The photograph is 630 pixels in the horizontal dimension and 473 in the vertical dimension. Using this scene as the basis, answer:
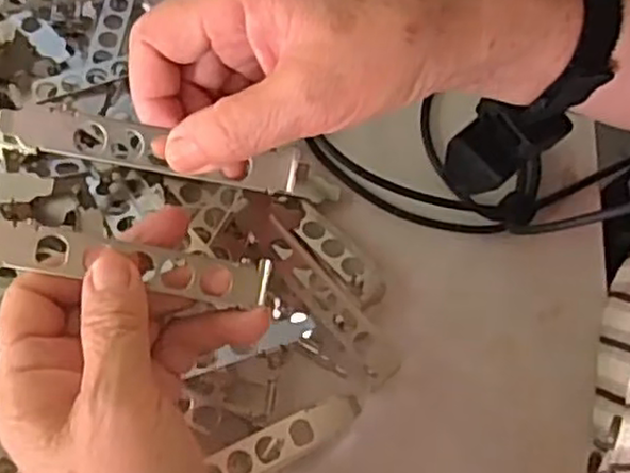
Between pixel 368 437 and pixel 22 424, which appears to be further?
pixel 368 437

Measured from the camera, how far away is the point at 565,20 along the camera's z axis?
31.7 cm

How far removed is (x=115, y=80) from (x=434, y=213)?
0.203 meters

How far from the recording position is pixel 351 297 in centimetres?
39.5

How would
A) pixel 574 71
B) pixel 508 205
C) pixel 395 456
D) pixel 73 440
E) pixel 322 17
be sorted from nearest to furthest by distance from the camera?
pixel 73 440
pixel 322 17
pixel 574 71
pixel 395 456
pixel 508 205

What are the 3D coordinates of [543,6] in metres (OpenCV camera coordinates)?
(0.091, -0.092, 0.306)

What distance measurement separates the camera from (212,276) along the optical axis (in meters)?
0.300

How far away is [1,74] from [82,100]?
0.204 ft

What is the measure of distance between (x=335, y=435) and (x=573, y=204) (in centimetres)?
19.6

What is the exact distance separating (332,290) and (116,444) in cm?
17.1

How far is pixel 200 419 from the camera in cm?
35.6

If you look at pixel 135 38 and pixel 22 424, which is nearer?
pixel 22 424

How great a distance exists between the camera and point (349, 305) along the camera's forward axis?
0.392 m

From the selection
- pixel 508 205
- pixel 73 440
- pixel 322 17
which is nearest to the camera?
pixel 73 440

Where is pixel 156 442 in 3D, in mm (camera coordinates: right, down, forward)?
(-53, 69, 250)

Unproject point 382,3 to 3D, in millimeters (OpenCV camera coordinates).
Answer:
(25, -85, 276)

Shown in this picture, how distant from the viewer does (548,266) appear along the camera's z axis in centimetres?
42.5

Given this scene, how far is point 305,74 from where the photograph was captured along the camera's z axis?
0.272 metres

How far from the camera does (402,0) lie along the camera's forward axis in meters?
0.277

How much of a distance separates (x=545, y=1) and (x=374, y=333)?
0.177 metres

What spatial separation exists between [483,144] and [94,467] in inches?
9.46

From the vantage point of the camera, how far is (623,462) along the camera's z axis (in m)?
0.271

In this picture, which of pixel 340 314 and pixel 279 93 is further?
pixel 340 314
